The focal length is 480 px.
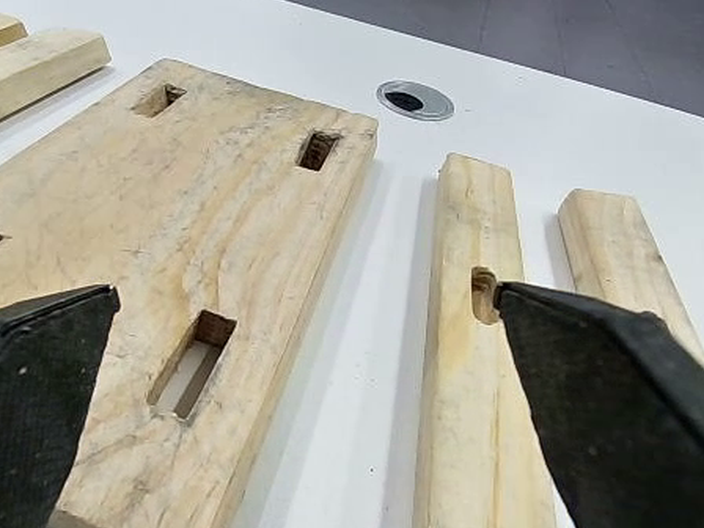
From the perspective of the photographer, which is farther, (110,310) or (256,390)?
(256,390)

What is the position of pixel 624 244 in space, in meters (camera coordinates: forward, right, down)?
(0.245, 0.132, -0.009)

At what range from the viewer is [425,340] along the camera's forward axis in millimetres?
203

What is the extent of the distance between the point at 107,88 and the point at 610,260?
11.80 inches

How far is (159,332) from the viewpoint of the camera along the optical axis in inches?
5.80

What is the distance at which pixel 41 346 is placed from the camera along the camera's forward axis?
0.069 meters

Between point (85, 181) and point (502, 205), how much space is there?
0.195m

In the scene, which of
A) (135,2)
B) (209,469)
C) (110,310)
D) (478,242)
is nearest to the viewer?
(110,310)

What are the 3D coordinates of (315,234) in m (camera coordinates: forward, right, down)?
(0.197, -0.016, -0.012)

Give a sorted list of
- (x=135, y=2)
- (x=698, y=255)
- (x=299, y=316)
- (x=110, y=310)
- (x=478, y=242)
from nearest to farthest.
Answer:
(x=110, y=310) → (x=299, y=316) → (x=478, y=242) → (x=698, y=255) → (x=135, y=2)

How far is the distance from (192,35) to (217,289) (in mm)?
291

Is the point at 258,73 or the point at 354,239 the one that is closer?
the point at 354,239

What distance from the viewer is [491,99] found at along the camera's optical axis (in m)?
0.395

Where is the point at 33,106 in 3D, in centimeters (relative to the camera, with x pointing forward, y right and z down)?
(26.1, -18.3, -9.1)

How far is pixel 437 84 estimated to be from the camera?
15.59 inches

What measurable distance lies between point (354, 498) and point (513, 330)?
3.46 inches

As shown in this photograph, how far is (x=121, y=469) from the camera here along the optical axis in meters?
0.117

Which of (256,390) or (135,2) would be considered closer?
(256,390)

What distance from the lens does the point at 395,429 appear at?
171 millimetres

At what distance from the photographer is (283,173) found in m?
0.223

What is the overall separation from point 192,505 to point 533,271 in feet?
0.646

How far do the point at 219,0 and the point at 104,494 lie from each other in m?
0.437

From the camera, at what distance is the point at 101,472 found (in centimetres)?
11.5
